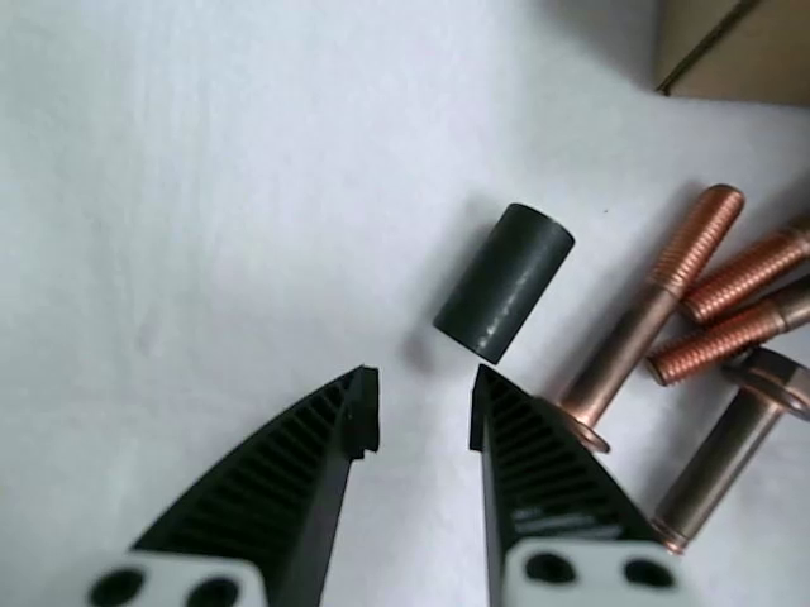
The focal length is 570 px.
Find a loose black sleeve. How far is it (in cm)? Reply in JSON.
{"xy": [504, 283], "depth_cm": 13.0}
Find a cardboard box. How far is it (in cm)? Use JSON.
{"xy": [734, 52], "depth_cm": 11.7}
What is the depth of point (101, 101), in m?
0.156
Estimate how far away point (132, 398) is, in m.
0.150
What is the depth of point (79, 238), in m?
0.154
